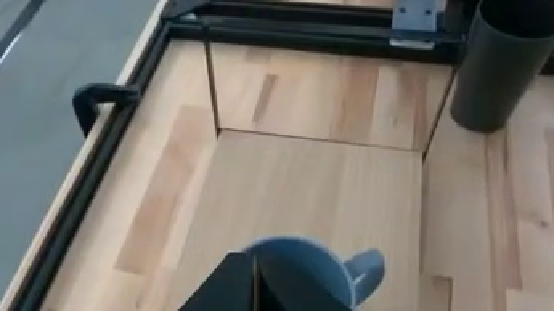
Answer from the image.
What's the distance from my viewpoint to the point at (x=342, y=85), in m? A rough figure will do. 0.64 meters
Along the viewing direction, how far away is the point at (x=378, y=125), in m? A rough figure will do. 0.60 meters
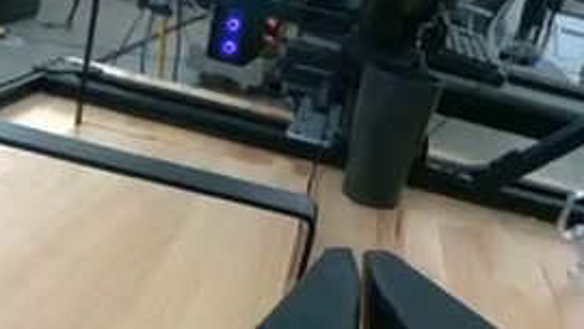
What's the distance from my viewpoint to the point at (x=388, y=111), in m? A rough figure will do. 0.63 meters
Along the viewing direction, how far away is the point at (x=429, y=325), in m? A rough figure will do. 0.08 meters
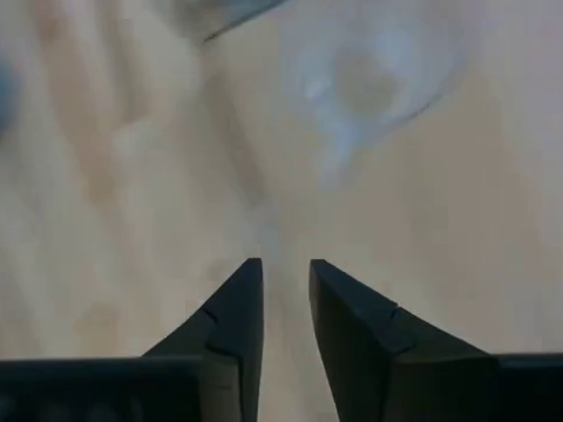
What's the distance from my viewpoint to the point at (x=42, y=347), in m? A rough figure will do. 0.34 meters
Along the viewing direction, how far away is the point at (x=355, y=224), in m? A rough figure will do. 0.24 meters
